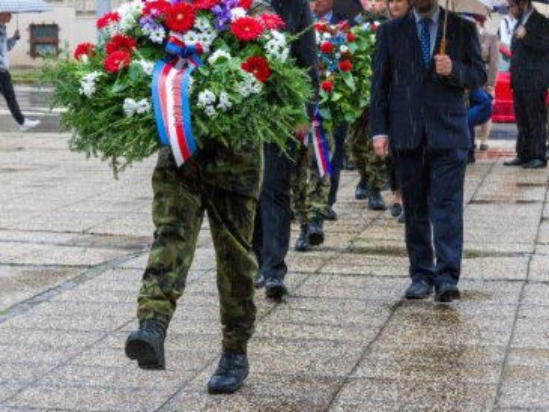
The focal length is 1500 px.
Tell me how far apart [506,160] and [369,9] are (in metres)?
4.60

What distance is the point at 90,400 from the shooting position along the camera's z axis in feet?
19.1

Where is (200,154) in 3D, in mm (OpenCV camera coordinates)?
(-289, -203, 5878)

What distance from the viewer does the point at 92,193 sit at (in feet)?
42.7

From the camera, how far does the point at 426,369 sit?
251 inches

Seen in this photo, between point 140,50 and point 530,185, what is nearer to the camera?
point 140,50

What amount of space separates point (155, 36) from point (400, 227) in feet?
18.4

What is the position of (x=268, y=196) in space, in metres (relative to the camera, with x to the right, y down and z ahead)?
(-0.03, -0.05, 7.90)

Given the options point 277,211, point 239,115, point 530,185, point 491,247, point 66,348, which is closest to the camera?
point 239,115

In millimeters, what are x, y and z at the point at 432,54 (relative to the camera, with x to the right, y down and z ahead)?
(848, -811, 8049)

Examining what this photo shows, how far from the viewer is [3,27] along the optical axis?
2023cm

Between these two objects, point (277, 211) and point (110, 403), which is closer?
point (110, 403)

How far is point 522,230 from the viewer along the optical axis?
1083cm

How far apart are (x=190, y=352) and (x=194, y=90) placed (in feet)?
4.88

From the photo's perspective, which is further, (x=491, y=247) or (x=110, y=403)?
(x=491, y=247)

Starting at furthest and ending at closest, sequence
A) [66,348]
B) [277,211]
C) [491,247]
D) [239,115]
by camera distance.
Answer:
[491,247] > [277,211] > [66,348] > [239,115]

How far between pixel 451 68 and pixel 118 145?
2700mm

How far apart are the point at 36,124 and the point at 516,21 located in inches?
318

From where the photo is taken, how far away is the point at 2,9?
2048cm

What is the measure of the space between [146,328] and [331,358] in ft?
3.94

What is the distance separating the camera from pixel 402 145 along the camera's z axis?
804 cm

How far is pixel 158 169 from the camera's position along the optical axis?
586cm

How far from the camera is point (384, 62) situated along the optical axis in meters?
8.14
